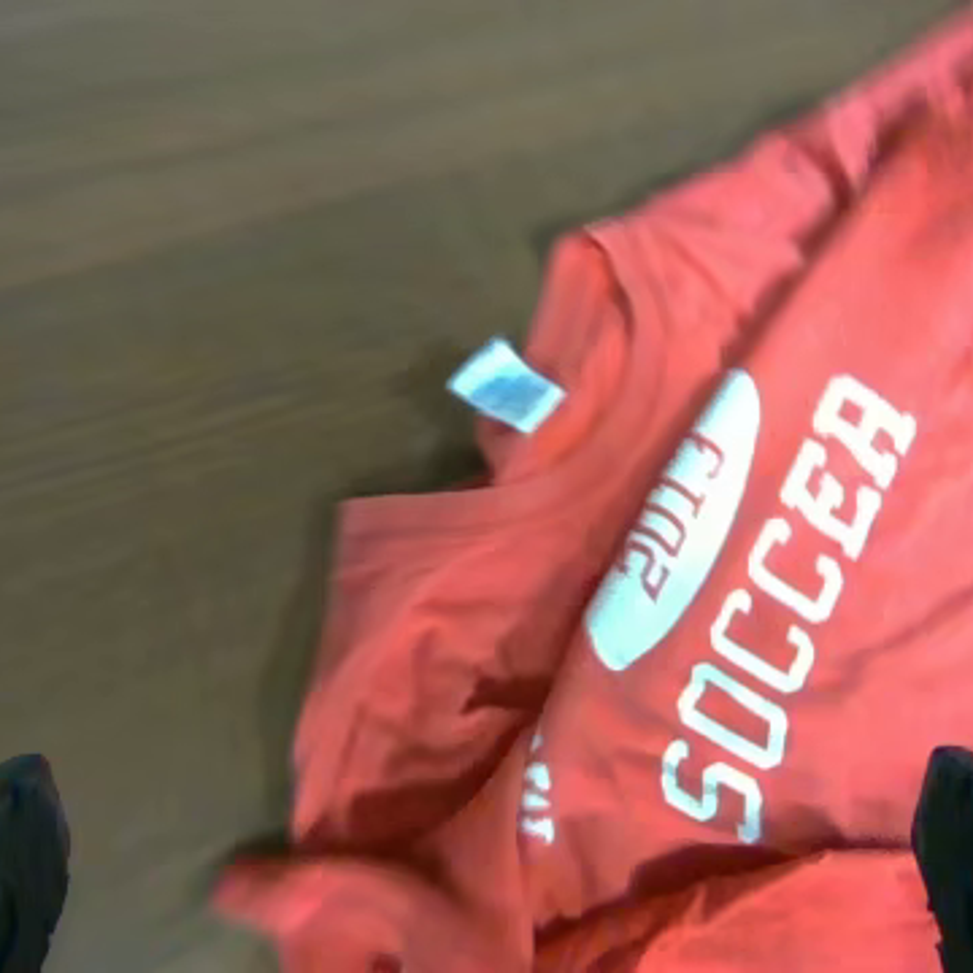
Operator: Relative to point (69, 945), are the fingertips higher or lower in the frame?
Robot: Higher.
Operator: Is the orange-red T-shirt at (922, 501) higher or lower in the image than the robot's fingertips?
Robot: Higher.
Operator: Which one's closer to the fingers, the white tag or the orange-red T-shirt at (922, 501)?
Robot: The white tag.
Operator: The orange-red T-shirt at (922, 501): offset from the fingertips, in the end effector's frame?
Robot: Right by 20.4 cm; down by 11.8 cm; forward by 30.4 cm.
